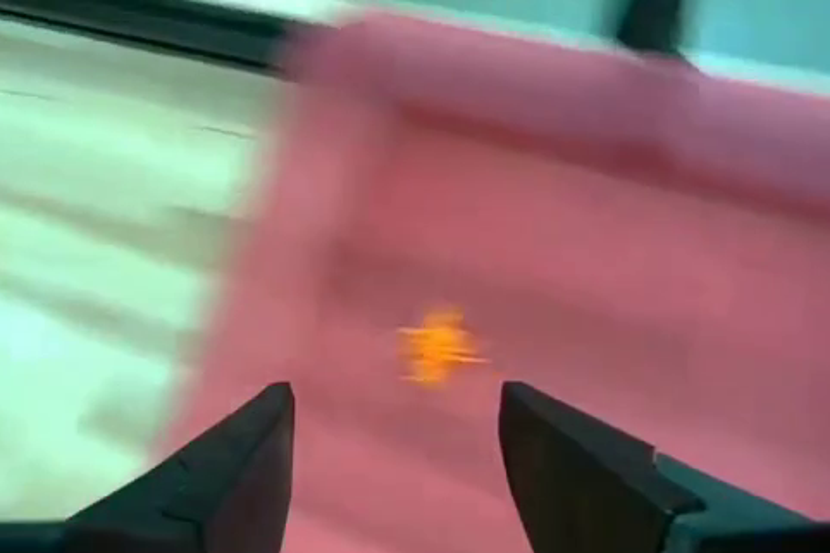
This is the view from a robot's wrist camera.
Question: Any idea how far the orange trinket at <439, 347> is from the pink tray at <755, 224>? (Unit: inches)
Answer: about 4.8 inches

